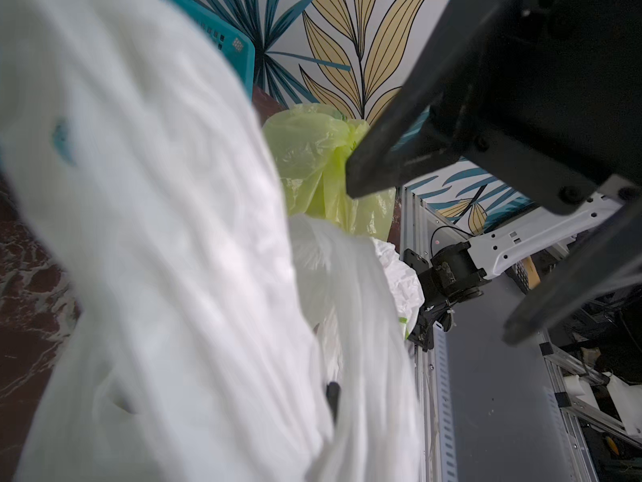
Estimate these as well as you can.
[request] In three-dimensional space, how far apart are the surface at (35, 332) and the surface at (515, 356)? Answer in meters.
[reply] 0.849 meters
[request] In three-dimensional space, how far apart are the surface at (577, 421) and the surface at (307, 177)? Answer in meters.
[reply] 0.857 meters
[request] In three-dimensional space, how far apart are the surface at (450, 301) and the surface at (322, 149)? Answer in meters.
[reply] 0.334 meters
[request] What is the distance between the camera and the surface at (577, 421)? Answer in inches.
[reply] 25.5 inches
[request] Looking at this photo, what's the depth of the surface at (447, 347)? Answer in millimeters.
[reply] 535 millimeters
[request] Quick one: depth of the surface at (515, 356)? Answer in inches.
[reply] 25.4 inches
